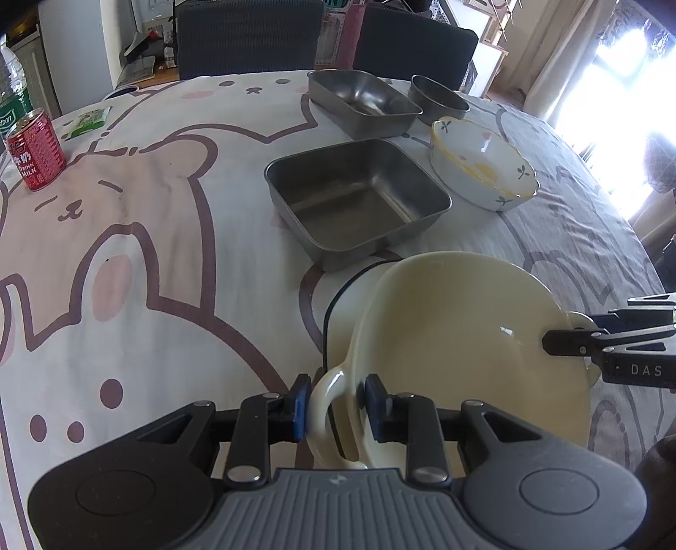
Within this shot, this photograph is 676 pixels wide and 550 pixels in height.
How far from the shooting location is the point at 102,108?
32.0cm

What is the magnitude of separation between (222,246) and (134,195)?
12.4 centimetres

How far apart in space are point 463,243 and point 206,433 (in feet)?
0.933

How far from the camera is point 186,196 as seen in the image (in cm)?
25.9

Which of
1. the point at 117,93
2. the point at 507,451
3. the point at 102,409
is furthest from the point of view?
the point at 117,93

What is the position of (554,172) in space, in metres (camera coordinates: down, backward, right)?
(-0.246, -0.428, 0.389)

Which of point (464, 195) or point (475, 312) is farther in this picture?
point (464, 195)

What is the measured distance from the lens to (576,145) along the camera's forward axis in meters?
1.938

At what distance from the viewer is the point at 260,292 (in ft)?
0.750

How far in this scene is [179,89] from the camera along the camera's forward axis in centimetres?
35.5

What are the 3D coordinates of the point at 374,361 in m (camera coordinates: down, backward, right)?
(0.029, -0.174, 0.021)

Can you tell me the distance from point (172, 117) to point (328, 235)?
287mm

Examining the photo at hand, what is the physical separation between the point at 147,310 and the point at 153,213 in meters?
0.099

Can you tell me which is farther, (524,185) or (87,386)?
(524,185)

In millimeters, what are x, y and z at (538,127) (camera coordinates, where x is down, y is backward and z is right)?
(-414, -523, 459)

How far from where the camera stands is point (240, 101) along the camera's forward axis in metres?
0.351

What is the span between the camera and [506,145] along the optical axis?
13.50 inches

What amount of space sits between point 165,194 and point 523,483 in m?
0.325

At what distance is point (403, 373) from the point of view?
193mm

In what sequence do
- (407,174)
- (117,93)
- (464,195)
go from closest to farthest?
1. (407,174)
2. (464,195)
3. (117,93)

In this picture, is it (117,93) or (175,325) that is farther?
(117,93)

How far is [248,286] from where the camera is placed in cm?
22.9

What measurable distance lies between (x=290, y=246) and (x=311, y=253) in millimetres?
34
